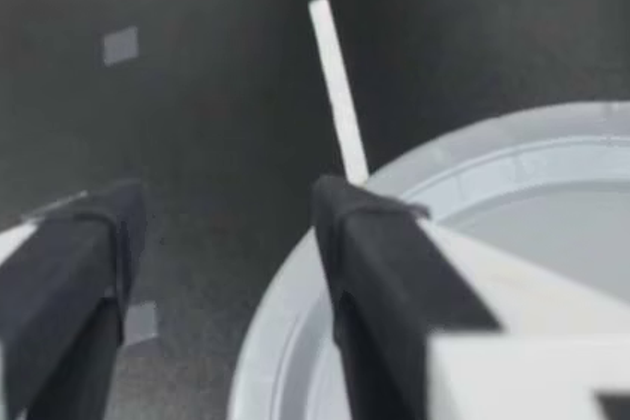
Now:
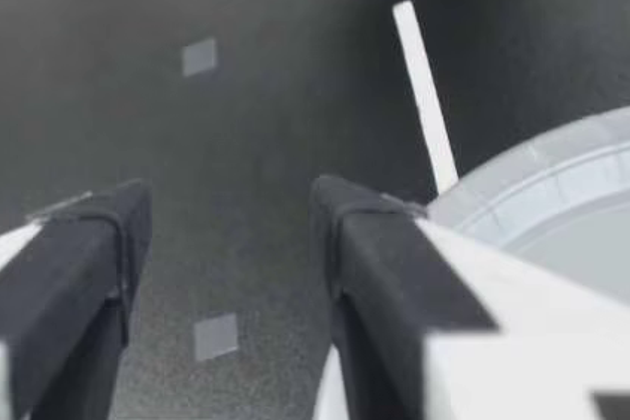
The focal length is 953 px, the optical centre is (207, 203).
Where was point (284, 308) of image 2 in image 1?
[201, 297]
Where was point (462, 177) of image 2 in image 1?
[372, 174]
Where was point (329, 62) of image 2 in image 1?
[247, 55]
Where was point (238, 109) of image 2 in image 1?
[158, 100]
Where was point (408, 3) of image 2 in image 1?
[323, 0]
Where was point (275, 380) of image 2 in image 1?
[192, 367]
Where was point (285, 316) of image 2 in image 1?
[203, 304]
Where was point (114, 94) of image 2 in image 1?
[35, 80]
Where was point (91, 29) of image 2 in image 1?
[12, 12]
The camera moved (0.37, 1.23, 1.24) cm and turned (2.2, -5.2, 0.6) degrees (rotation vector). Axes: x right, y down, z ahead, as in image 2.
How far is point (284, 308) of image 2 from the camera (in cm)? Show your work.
In image 1: (201, 297)
Lens distortion: small
Corrected for the turn = (201, 297) rotated by (-2.2, 5.2, -0.6) degrees = (289, 334)
Parallax in y = 334 - 308 = 26 px
Pixels from centre = 334 - 203 = 131 px
Depth = (focal length * move down - pixels from centre * move ahead) / parallax = (953 * 1.23 - 131 * 1.24) / 26 = (1172.19 - 162.44) / 26 = 1009.75 / 26 = 38.8 cm
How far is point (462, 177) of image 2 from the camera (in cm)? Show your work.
In image 1: (372, 174)
Lens distortion: small
Corrected for the turn = (372, 174) rotated by (-2.2, 5.2, -0.6) degrees = (463, 208)
Parallax in y = 208 - 177 = 31 px
Pixels from centre = 208 - 203 = 5 px
Depth = (focal length * move down - pixels from centre * move ahead) / parallax = (953 * 1.23 - 5 * 1.24) / 31 = (1172.19 - 6.2) / 31 = 1165.99 / 31 = 37.6 cm
